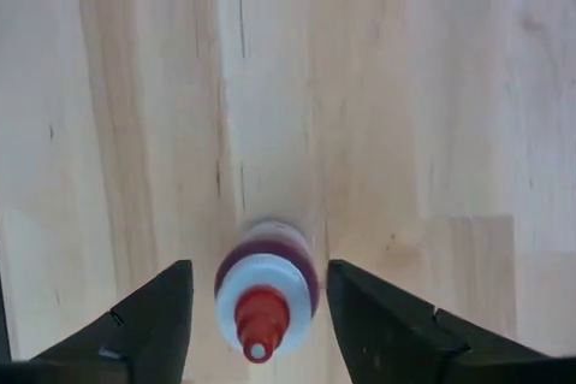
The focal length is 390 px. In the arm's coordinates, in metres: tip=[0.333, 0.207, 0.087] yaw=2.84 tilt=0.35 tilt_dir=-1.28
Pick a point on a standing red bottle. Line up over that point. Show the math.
Standing red bottle: pixel (263, 289)
Going straight down, the gripper lands at: (273, 271)
Error right in the picture ≈ -0.003 m
Error up in the picture ≈ -0.006 m
Picture right, in the arm's axes = (cos(yaw), sin(yaw)) = (cos(2.84), sin(2.84)) = (-0.955, 0.297)
Picture up, in the arm's axes = (-sin(yaw), cos(yaw)) = (-0.297, -0.955)
Move = error right * picture right + error up * picture up = -0.003 * (-0.955, 0.297) + (-0.006) * (-0.297, -0.955) = (0.005, 0.005) m
Target = tip + move = (0.333, 0.207) + (0.005, 0.005) = (0.338, 0.212) m
Distance to move = sqrt(0.005^2 + 0.005^2) = 0.007 m
Lined up to begin with (within 0.02 m)? 0.007 < 0.02, so yes
